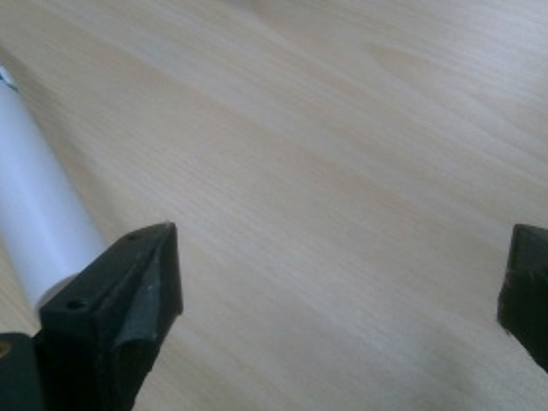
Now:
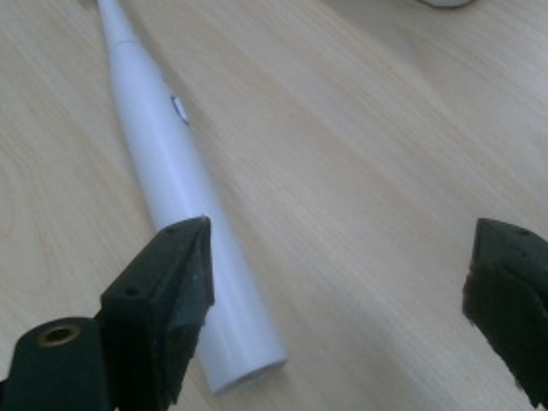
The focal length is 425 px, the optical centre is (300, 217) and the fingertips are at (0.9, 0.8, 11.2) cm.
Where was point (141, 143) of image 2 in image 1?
out of view
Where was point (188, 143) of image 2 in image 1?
[18, 110]
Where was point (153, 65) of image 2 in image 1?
out of view
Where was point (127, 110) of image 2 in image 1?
out of view
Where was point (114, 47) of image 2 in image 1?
out of view
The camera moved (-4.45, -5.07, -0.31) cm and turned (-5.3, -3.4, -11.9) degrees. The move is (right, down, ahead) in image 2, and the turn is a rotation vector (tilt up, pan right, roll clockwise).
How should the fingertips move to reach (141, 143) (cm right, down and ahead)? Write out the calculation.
Same point in image 1: out of view, so can't triangulate
Estimated depth ≈ 16.4 cm
Right of the camera = (x - centre x) · depth / focal length = (141 - 300) · 16.4 / 425 = -6.1 cm
Down from the camera = (y - centre y) · depth / focal length = (143 - 217) · 16.4 / 425 = -2.9 cm
From the fingertips = (right, down, depth) - fingertips = (-6.1, -2.9, 16.4) - (0.9, 0.8, 11.2) = (-7.0, -3.7, 5.2) cm
Between the fingers? no
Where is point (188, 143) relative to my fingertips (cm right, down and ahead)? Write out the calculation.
Same point in image 1: (18, 110)
Lens distortion: small
Without the rotation = (18, 110) rotated by (5.3, 3.4, 11.9) degrees = (76, 18)
Shift in y = 18 - 143 = -125 px
Pixels from centre = 18 - 217 = -199 px
Depth = (focal length · move down - pixels from centre · move ahead) / shift = (425 · (-5.07) - (-199) · (-0.31)) / (-125) = (-2154.75 - 61.69) / (-125) = -2216.44 / (-125) = 17.7 cm
Right of the camera = (x - centre x) · depth / focal length = (188 - 300) · 17.7 / 425 = -4.7 cm
Down from the camera = (y - centre y) · depth / focal length = (143 - 217) · 17.7 / 425 = -3.1 cm
From the fingertips = (right, down, depth) - fingertips = (-4.7, -3.1, 17.7) - (0.9, 0.8, 11.2) = (-5.6, -3.9, 6.5) cm
Between the fingers? no
